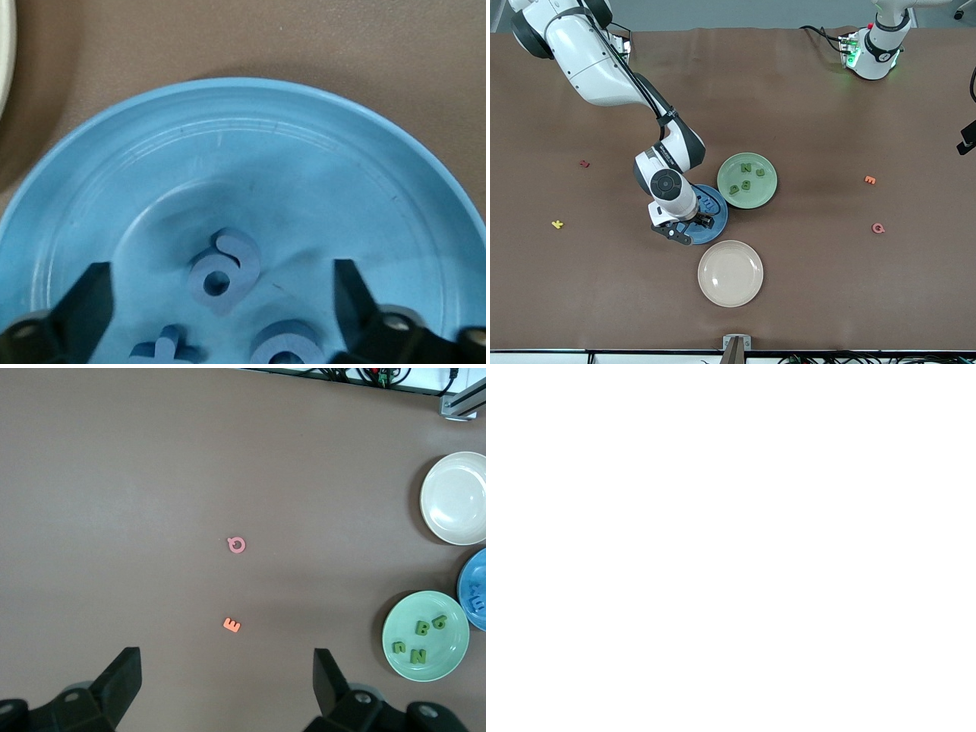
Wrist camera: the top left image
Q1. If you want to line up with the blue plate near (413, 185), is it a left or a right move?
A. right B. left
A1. A

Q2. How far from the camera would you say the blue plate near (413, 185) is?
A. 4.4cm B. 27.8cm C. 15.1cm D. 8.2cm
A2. C

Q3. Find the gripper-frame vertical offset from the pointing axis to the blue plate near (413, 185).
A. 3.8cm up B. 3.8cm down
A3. A

